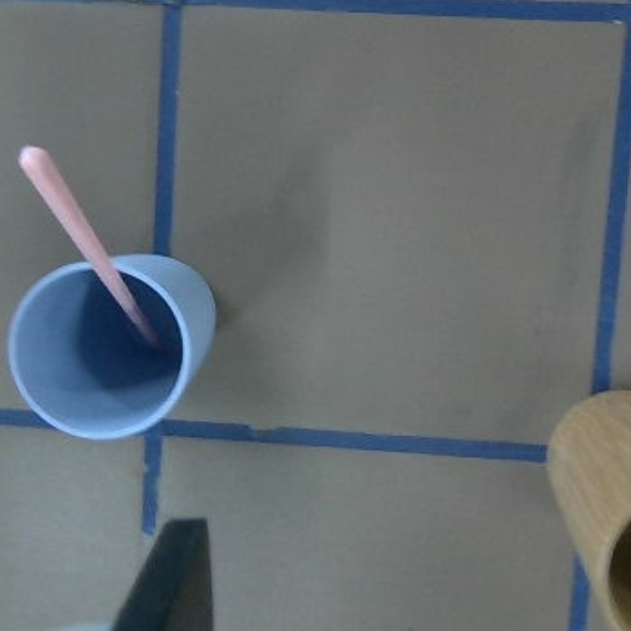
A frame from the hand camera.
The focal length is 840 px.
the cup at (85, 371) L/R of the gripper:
left
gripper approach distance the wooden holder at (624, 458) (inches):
8.0
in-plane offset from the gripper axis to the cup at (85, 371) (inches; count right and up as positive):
(-5.9, -1.4)
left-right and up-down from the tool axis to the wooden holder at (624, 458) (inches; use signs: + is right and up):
(+4.0, -2.4)
